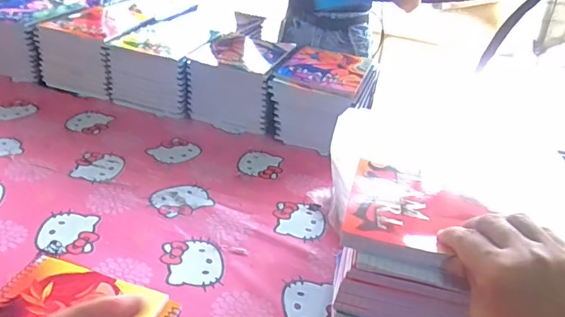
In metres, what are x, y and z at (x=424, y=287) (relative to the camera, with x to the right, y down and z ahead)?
(0.107, 0.097, 0.368)

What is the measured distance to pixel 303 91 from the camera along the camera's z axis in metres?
0.826

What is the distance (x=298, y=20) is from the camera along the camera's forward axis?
4.808 ft

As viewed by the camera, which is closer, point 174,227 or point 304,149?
point 174,227

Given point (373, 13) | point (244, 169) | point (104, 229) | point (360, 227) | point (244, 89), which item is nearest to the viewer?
point (360, 227)

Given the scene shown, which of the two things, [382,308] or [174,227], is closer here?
[382,308]

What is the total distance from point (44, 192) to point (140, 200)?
0.427 ft

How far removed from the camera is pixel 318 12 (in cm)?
144.8

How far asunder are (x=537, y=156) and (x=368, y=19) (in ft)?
3.153

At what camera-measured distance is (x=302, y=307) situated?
1.795 feet

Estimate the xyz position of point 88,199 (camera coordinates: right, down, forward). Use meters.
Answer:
(-0.270, 0.057, 0.679)

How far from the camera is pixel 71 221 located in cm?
63.3

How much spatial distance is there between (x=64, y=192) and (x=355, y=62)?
57.3cm

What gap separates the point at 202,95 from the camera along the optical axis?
2.987 feet

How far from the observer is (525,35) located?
1722 millimetres

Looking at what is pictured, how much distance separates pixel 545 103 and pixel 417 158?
1.433 meters

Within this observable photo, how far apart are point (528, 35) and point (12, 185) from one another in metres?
1.688

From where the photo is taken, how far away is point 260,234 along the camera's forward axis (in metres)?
0.652

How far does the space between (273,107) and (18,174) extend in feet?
1.355

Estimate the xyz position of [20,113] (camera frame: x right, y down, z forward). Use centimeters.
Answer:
(-47.4, -8.2, 88.4)

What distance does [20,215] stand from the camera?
24.97 inches

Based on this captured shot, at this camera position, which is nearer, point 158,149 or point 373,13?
point 158,149

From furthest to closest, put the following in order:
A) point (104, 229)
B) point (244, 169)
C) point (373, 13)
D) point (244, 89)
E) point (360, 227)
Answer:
1. point (373, 13)
2. point (244, 89)
3. point (244, 169)
4. point (104, 229)
5. point (360, 227)
